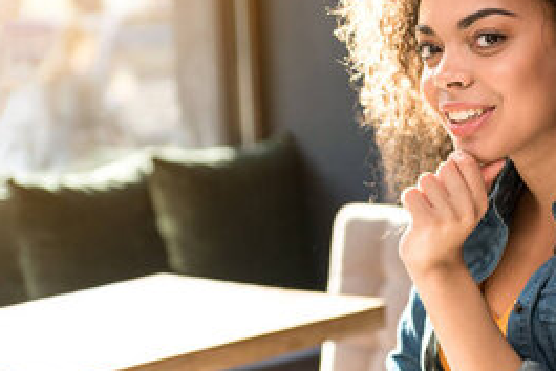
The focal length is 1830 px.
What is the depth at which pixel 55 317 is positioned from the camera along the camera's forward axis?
331cm

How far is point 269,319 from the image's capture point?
124 inches

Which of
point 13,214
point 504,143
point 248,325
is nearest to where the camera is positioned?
point 504,143

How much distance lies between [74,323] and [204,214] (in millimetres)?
1503

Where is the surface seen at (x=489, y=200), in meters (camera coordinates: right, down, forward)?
(0.24, 0.02, 2.05)

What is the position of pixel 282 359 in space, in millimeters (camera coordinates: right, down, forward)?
(10, 428, 4499)

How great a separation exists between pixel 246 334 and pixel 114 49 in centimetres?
210

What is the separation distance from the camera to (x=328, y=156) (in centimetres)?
506

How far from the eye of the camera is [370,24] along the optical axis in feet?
7.26

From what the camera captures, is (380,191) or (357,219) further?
(380,191)

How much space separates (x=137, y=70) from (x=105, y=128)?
0.65 ft

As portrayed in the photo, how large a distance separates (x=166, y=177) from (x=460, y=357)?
2946 millimetres

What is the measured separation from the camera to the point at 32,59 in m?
4.84

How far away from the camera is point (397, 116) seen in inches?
87.9

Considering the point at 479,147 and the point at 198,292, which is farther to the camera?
the point at 198,292

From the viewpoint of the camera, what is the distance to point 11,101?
4.81 meters

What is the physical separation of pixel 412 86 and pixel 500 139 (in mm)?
307

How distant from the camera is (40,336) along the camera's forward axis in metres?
3.13

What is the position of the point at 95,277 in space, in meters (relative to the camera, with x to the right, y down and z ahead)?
(-0.45, 0.23, 4.48)

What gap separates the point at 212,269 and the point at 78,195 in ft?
1.38

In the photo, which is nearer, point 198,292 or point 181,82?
point 198,292

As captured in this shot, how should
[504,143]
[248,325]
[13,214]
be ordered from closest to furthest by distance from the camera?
[504,143]
[248,325]
[13,214]

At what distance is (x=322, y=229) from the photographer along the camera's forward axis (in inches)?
199
